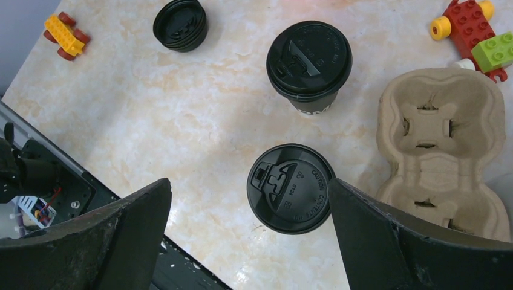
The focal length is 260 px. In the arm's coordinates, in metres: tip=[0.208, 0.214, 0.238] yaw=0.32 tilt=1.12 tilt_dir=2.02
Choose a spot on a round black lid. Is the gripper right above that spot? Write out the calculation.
Round black lid: at (178, 23)
Spot straight below the gripper: (281, 193)
Error right in the picture ≈ -0.184 m
Error up in the picture ≈ 0.293 m
Picture right, in the arm's axes = (cos(yaw), sin(yaw)) = (cos(0.32), sin(0.32)) = (0.949, 0.315)
Picture up, in the arm's axes = (-sin(yaw), cos(yaw)) = (-0.315, 0.949)
Move = error right × picture right + error up × picture up = -0.184 × (0.949, 0.315) + 0.293 × (-0.315, 0.949) = (-0.267, 0.220) m
Goal = tip + move = (0.208, 0.214) + (-0.267, 0.220) = (-0.059, 0.434) m
Distance to move = √((-0.267)² + 0.220²) = 0.346 m
Lined up (within 0.02 m)? 0.346 ≥ 0.02, so no
